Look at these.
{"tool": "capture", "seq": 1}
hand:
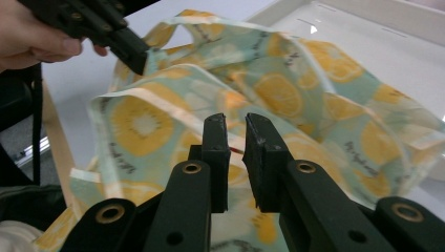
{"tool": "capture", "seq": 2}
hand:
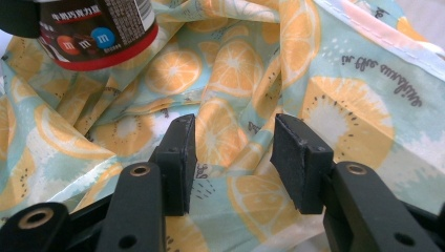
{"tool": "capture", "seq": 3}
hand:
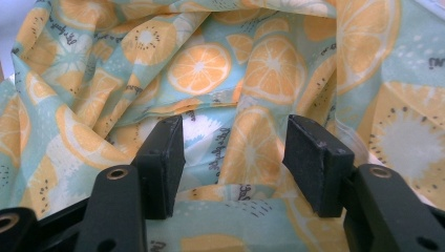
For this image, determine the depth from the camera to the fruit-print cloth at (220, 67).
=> 6.7 inches
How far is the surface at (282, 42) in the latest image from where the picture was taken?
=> 5.8 inches
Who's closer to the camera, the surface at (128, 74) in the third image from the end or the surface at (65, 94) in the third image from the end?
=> the surface at (128, 74) in the third image from the end
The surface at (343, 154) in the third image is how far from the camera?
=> 2.7 inches
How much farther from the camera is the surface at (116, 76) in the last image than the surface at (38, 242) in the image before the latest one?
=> 4.3 inches
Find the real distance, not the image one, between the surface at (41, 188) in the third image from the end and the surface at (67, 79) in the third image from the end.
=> 7.9 inches
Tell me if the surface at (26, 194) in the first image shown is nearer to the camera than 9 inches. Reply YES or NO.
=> NO
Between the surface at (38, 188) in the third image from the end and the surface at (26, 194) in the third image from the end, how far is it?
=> 1.0 inches
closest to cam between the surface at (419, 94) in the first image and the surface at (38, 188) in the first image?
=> the surface at (419, 94) in the first image
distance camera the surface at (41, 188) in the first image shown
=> 15.9 inches
